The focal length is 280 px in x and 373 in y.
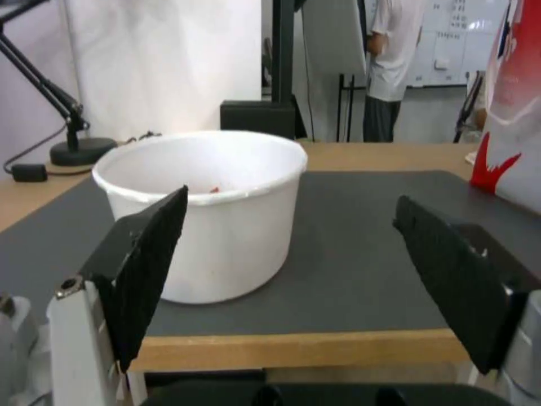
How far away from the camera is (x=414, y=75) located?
2.930 metres

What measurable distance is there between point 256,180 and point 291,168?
0.077 metres

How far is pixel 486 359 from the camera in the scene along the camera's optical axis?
0.078 meters

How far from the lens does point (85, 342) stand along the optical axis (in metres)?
0.063

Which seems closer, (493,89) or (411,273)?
(411,273)

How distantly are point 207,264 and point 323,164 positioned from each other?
18.17 inches

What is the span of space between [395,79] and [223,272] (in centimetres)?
229.7

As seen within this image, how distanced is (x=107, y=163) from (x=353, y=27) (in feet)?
5.705

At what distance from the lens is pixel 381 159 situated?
71.4cm

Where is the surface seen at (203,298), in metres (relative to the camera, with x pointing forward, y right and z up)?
(0.277, -0.067, -0.071)

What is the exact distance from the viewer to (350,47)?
1.775m

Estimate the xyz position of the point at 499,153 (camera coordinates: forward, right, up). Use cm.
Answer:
(47.5, 40.1, 6.7)

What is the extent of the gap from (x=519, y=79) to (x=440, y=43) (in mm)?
3113

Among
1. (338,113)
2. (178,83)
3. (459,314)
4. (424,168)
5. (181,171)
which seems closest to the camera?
(459,314)

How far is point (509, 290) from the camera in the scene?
0.072m

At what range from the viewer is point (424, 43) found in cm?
286.4

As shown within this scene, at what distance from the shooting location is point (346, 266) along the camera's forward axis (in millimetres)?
336

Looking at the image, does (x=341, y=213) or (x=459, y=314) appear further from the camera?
(x=341, y=213)

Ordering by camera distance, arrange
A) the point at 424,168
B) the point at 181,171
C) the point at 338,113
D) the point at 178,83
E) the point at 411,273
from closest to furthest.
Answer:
the point at 411,273 < the point at 181,171 < the point at 424,168 < the point at 178,83 < the point at 338,113

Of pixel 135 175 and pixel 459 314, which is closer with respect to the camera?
pixel 459 314

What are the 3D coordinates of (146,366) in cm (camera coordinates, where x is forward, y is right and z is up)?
(25.6, -11.6, -11.4)

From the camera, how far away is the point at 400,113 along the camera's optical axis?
3088 mm

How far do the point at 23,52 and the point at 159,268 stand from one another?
954 mm
